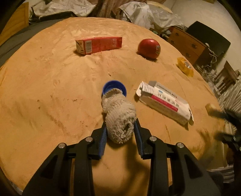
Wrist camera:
### In this picture, how far from the camera is the yellow wrapper @ (x=185, y=67), in cm?
The distance between the lens and the yellow wrapper @ (x=185, y=67) is 29.2 centimetres.

### please estimate depth for the spot at pixel (x=71, y=53)
Measure in cm.
The spot at pixel (x=71, y=53) appears at a camera distance of 18.9 centimetres.

### Which sits closer to the camera, the torn white medicine box @ (x=164, y=102) or the red carton @ (x=99, y=45), in this frame?
Of the torn white medicine box @ (x=164, y=102) and the red carton @ (x=99, y=45), the lower depth value goes to the torn white medicine box.

### Depth to the red apple-like ball @ (x=149, y=48), please. Measure in cm.
The depth of the red apple-like ball @ (x=149, y=48) is 23.2 centimetres.

